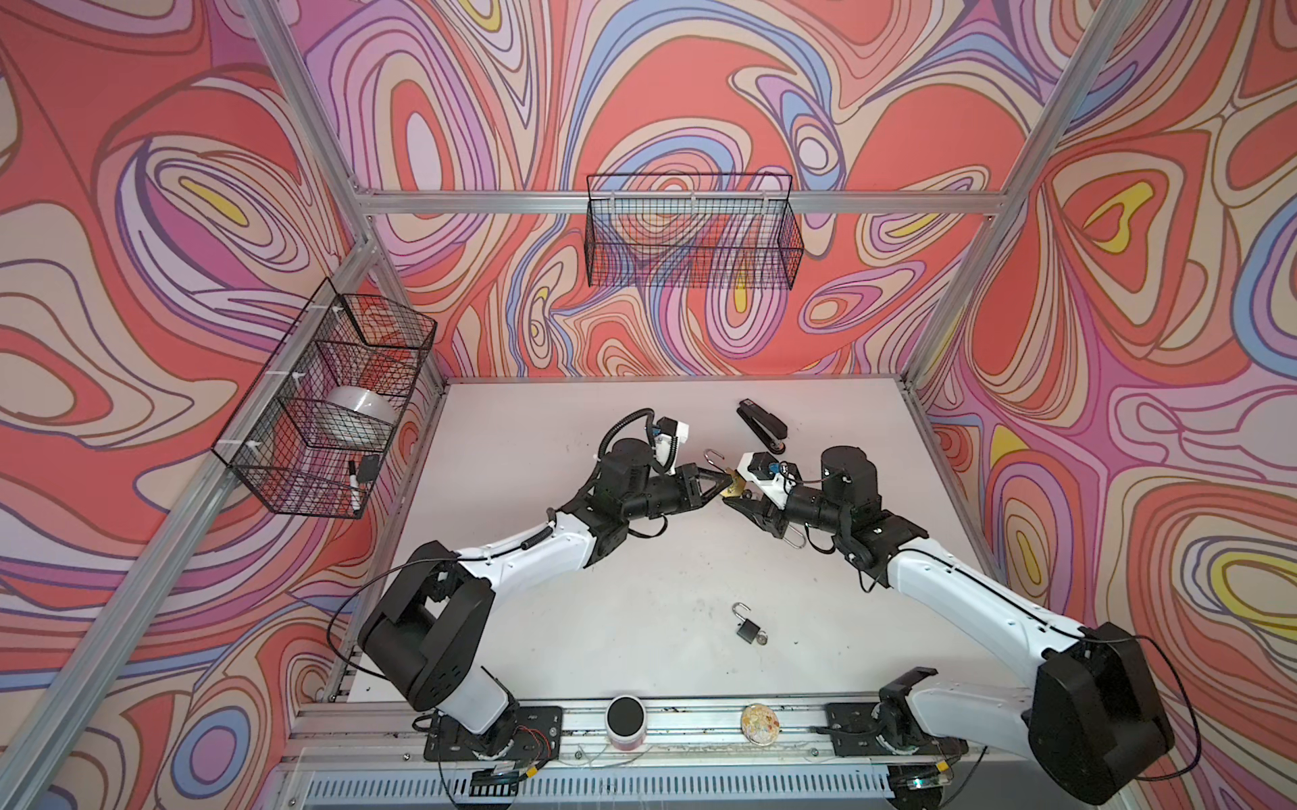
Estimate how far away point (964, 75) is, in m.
0.802
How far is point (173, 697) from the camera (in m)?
0.568
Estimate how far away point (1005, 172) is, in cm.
91.3
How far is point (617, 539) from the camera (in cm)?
66.1
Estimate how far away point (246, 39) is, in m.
0.701
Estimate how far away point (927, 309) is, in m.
1.151
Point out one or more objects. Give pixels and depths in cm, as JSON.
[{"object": "white tape roll", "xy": [359, 416], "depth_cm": 70.7}, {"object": "small black padlock", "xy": [748, 630], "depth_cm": 83.9}]
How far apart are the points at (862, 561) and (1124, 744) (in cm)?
25.7
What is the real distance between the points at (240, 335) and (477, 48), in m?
0.555
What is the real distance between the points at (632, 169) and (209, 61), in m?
0.599
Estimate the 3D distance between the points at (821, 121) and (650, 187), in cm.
31.7
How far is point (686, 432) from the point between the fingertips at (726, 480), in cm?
10.4
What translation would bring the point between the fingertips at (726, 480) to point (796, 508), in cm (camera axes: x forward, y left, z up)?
-8.9, -8.6, -3.0
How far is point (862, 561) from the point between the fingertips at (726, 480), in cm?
24.9
